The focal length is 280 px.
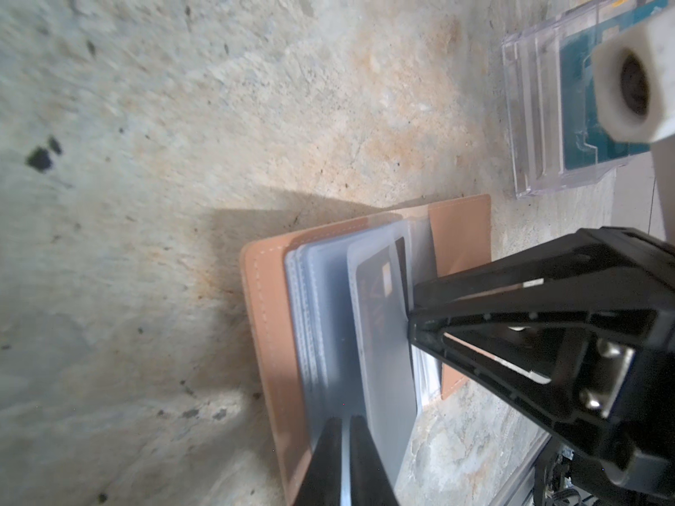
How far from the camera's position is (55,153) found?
64 millimetres

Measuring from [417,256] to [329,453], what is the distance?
0.088 meters

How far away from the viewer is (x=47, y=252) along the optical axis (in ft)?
0.209

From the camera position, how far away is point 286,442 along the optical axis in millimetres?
87

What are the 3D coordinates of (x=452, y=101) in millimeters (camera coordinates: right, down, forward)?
(63, -78, 156)

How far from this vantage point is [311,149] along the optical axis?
0.337 ft

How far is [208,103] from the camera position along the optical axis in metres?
0.082

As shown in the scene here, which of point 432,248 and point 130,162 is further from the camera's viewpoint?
point 432,248

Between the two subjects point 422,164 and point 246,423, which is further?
point 422,164

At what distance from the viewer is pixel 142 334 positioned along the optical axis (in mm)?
74

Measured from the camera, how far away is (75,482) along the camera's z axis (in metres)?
0.067

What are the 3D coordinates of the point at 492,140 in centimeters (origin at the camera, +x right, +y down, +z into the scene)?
(10.4, -7.0, 18.8)

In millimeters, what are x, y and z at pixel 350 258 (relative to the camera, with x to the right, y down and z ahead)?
(4, 2, 96)

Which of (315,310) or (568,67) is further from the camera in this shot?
(568,67)

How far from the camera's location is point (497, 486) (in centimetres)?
23.9

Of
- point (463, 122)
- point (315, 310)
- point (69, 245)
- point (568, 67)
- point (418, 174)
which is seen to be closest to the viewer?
point (69, 245)

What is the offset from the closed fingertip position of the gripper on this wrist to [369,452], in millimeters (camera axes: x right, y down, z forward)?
(5, -5, -20)

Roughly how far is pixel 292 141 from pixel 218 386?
7.7cm

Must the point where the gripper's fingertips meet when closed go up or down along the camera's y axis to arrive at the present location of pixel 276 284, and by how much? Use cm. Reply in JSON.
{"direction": "up", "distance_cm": 4.6}

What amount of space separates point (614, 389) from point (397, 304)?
7.8 centimetres

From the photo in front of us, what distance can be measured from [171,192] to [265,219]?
0.026 meters

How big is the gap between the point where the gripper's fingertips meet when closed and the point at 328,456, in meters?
0.022

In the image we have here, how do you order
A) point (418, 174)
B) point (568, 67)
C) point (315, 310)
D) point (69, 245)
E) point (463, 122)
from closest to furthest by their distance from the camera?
1. point (69, 245)
2. point (315, 310)
3. point (418, 174)
4. point (463, 122)
5. point (568, 67)

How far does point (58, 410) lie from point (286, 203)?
7.5 centimetres

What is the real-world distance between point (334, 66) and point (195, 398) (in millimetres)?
114

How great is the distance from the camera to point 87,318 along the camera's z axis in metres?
0.068

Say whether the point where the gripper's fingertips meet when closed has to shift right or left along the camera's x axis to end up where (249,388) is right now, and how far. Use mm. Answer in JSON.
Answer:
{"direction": "left", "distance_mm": 32}
